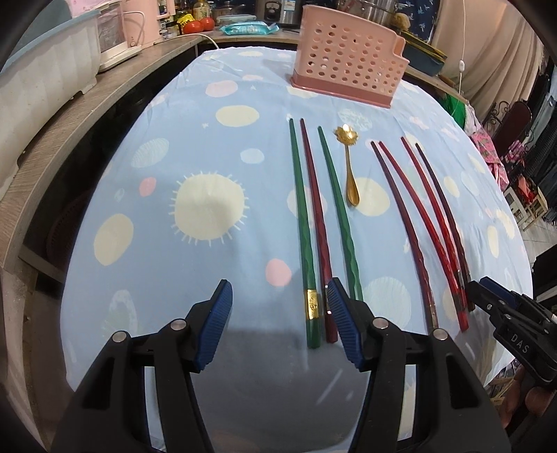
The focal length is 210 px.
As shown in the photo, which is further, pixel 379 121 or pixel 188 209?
pixel 379 121

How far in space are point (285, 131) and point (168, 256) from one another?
0.586 ft

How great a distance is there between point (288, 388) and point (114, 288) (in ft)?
0.476

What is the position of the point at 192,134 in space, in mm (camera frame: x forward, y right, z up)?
(212, -98, 103)

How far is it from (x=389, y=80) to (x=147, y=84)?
1.668ft

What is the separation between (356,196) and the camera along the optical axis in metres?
0.186

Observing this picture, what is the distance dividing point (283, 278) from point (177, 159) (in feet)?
0.508

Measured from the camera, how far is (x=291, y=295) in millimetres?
140

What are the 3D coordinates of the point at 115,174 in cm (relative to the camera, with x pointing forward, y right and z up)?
(17.9, -17.8, 5.6)

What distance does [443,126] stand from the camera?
32.6cm

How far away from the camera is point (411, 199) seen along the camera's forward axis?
7.77 inches

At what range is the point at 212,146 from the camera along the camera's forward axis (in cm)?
20.4

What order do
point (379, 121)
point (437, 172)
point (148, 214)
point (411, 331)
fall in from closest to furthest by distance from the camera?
point (411, 331), point (148, 214), point (437, 172), point (379, 121)

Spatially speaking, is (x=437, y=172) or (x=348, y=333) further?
(x=437, y=172)

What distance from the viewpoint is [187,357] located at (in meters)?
0.060

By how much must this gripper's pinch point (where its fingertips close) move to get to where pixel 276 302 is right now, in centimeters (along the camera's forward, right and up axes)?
(0.6, -0.2, -1.6)

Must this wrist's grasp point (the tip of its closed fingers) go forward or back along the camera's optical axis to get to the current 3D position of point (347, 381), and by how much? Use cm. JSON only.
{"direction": "back", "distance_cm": 2.0}

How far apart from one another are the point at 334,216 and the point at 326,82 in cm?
24.3

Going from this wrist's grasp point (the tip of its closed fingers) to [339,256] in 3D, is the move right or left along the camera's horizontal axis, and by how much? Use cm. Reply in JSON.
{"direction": "right", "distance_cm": 4.6}

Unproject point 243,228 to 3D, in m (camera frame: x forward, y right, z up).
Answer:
(0.161, -0.027, -0.002)

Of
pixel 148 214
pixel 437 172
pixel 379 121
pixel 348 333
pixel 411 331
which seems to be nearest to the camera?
pixel 348 333

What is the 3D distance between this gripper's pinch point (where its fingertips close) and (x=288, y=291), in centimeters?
1.6

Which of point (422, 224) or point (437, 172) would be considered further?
point (437, 172)

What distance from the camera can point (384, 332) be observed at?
0.221 ft

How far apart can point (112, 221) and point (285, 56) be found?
495 mm

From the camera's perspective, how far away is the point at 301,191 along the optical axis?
0.184m

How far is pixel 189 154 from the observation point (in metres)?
0.195
